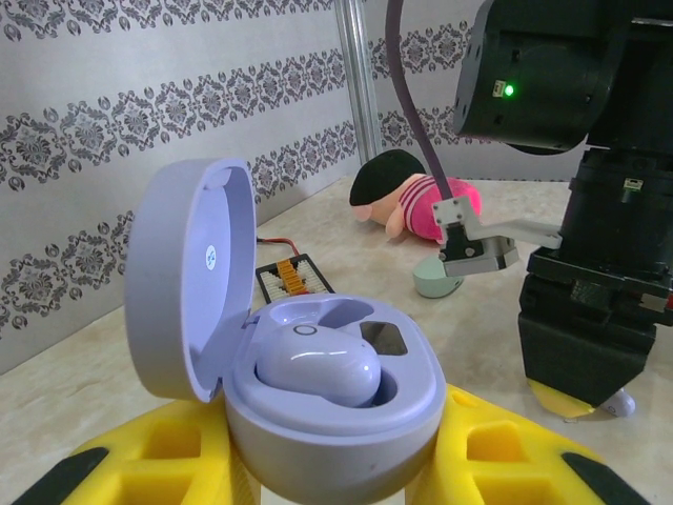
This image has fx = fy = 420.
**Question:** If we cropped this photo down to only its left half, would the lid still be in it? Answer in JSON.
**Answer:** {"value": "yes"}

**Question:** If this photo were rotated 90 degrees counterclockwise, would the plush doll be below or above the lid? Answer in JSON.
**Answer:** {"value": "above"}

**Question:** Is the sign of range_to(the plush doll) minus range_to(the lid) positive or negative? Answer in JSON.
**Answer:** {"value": "positive"}

